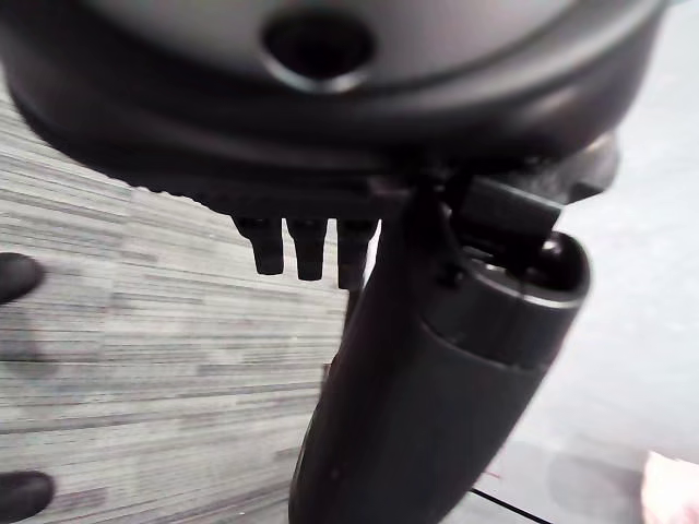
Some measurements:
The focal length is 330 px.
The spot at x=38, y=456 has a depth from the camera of 51.4 cm.
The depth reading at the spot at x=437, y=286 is 5.4 cm.
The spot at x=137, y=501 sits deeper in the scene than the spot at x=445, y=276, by 55.4 cm.
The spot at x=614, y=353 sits 59.3 cm from the camera.
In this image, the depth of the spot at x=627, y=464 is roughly 55.9 cm.
